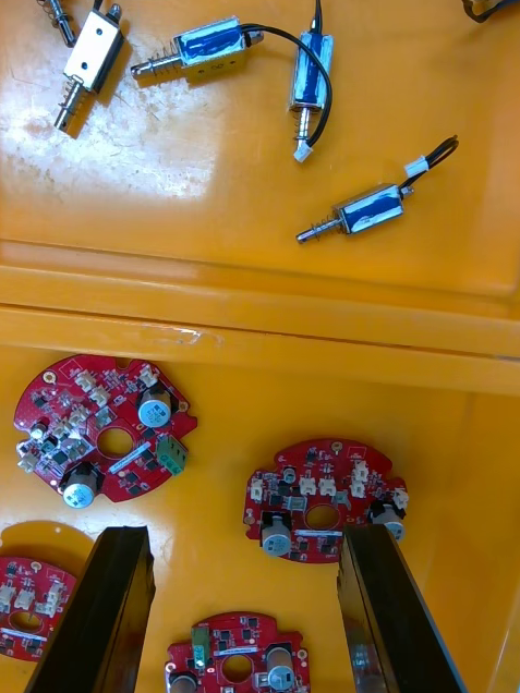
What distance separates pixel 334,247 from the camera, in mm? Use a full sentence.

From the viewpoint of this photo, pixel 334,247 is 224 mm away.

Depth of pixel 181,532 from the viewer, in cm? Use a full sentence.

The camera sees pixel 181,532 at a depth of 25.6 cm.

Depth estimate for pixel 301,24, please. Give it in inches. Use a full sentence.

The depth of pixel 301,24 is 7.7 in.

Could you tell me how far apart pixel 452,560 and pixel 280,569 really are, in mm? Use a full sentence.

A string stretched from pixel 452,560 to pixel 280,569 would measure 101 mm.

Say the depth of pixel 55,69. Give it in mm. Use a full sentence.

Pixel 55,69 is at a depth of 194 mm.

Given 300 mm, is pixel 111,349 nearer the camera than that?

Yes

